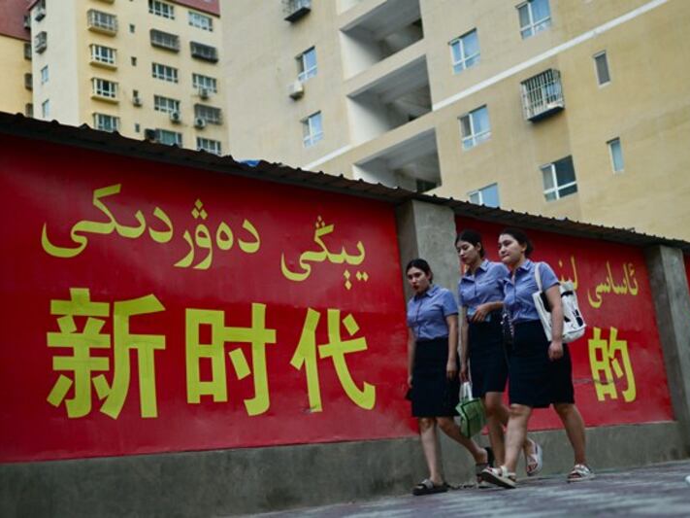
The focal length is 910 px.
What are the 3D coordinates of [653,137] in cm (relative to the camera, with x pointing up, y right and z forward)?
(296, 754, 2211)

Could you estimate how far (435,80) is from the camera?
28.2m

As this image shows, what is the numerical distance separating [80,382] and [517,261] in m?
3.18

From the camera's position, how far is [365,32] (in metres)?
31.2

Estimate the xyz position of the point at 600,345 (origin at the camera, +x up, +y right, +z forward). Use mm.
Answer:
(-991, 2929, 10394)

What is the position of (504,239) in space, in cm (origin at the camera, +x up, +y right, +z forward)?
(14, 117, 668)

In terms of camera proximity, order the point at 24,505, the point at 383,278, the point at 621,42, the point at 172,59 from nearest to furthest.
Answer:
the point at 24,505
the point at 383,278
the point at 621,42
the point at 172,59

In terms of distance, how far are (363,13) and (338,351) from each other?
24.2 m

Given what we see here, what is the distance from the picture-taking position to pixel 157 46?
147 feet

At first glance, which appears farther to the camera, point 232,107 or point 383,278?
point 232,107

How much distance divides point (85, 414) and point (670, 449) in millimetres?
7502

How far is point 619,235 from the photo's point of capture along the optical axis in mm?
10913

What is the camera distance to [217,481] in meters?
6.31

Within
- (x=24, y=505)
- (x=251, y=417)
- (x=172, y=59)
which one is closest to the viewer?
(x=24, y=505)

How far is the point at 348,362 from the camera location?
25.0 feet

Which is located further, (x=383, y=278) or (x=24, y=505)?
(x=383, y=278)

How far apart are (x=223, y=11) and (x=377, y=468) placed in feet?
101

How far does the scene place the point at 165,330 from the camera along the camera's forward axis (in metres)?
6.40

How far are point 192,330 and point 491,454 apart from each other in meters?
2.84

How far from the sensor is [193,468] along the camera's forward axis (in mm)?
6201

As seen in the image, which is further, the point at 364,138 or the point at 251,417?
the point at 364,138

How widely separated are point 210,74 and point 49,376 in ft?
140

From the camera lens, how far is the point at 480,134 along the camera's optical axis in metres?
26.7
